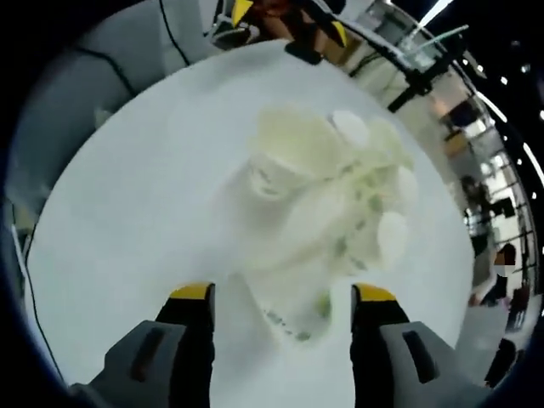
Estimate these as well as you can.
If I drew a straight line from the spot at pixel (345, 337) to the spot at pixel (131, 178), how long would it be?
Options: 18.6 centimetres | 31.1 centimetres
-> 31.1 centimetres
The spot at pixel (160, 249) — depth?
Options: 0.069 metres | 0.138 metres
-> 0.138 metres
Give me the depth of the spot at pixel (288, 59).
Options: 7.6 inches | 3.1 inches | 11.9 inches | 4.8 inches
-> 11.9 inches
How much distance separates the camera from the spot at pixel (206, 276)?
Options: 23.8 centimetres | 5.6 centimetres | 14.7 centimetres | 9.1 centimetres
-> 14.7 centimetres
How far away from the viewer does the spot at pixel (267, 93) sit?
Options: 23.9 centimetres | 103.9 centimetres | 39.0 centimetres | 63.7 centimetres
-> 23.9 centimetres
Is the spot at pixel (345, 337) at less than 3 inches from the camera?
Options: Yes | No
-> No
